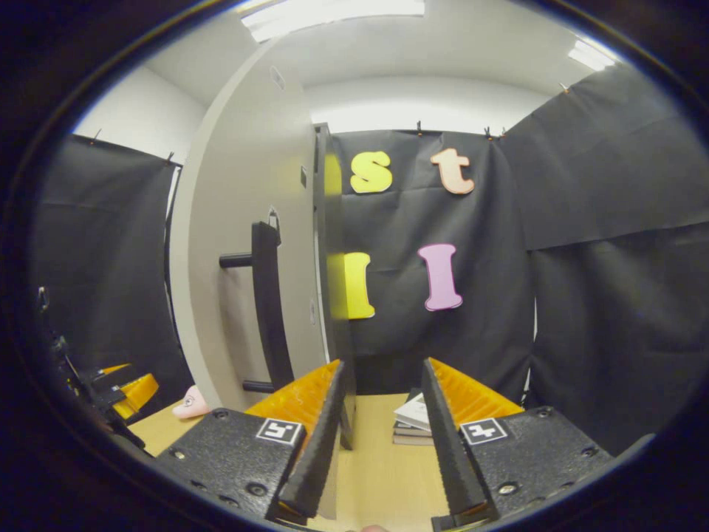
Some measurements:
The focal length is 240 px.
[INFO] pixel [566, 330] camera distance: 58.3 centimetres
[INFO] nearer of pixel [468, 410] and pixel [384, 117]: pixel [468, 410]
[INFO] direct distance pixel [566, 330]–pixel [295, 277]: 94.0 centimetres
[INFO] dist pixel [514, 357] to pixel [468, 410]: 102.1 centimetres
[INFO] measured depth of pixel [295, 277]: 34.8 centimetres
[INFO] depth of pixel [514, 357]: 78.1 centimetres
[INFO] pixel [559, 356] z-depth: 60.0 centimetres
